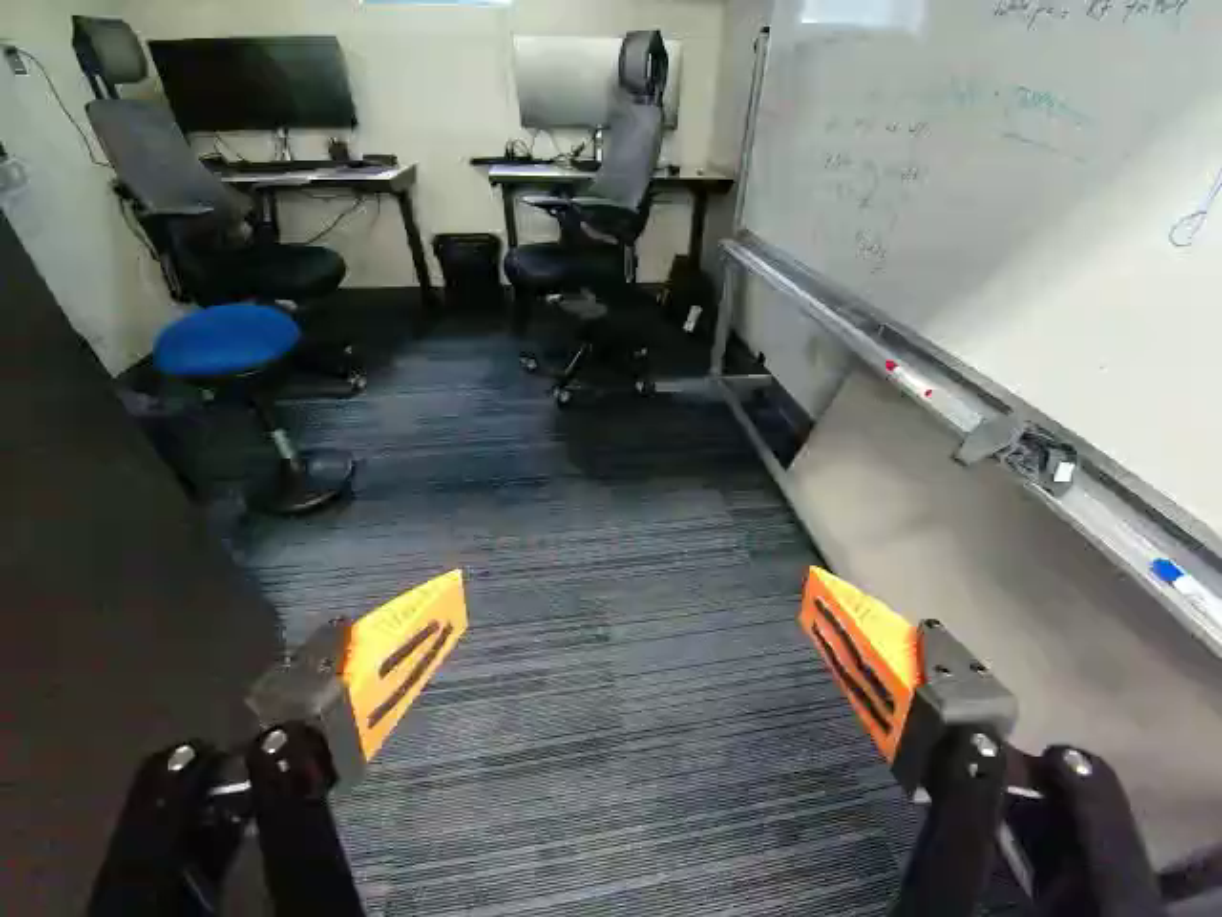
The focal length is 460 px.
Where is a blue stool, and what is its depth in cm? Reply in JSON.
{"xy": [222, 348], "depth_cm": 110.8}
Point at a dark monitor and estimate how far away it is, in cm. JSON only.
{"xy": [226, 85], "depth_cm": 201.5}
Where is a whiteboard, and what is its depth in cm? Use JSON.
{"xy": [990, 170], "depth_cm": 69.5}
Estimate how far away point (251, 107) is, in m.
2.10
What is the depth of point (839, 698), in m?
1.04
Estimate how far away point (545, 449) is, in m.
1.74
